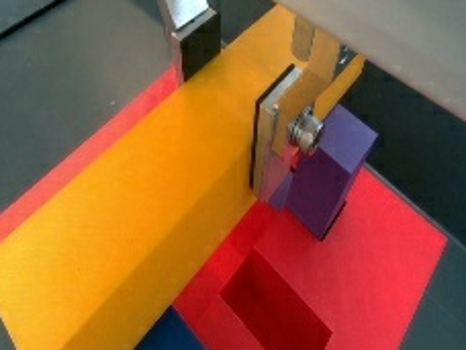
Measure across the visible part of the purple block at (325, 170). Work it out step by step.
True size ≈ 3.0 cm
Opposite edges: (301, 158), (352, 183)
Apparent size = sqrt((352 - 301)^2 + (183 - 158)^2) = 57 px
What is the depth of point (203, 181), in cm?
11.1
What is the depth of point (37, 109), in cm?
32.5
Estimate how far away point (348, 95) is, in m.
0.296
